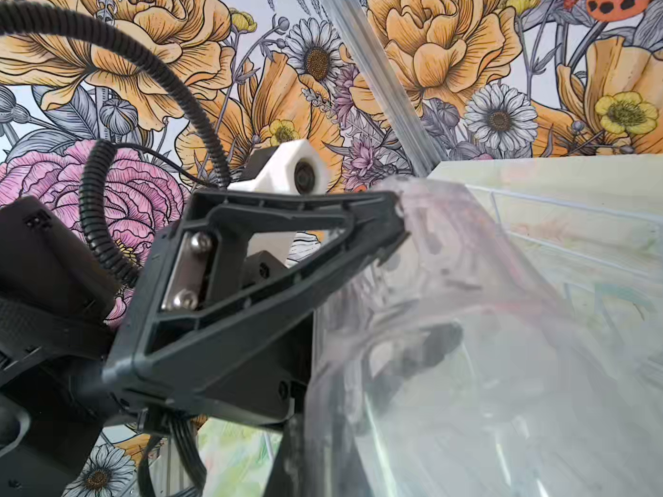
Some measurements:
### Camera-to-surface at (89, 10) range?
45.1 centimetres

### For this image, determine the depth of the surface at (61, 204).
47.9 centimetres

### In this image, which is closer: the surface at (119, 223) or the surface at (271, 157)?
The surface at (271, 157)

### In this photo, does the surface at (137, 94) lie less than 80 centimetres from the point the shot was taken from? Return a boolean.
True

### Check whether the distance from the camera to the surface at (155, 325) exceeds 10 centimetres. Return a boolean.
False

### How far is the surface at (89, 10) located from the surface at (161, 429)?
57.6 centimetres

